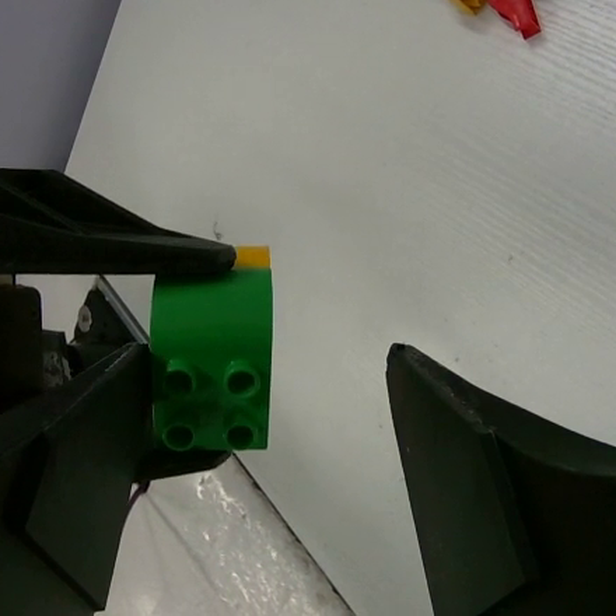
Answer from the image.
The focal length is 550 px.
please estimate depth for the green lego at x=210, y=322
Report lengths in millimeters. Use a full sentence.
From where the picture was taken, the green lego at x=210, y=322 is about 142 millimeters away.
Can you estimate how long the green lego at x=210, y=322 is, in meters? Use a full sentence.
The physical length of the green lego at x=210, y=322 comes to roughly 0.046 meters.
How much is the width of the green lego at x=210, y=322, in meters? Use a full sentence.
The width of the green lego at x=210, y=322 is 0.030 meters.
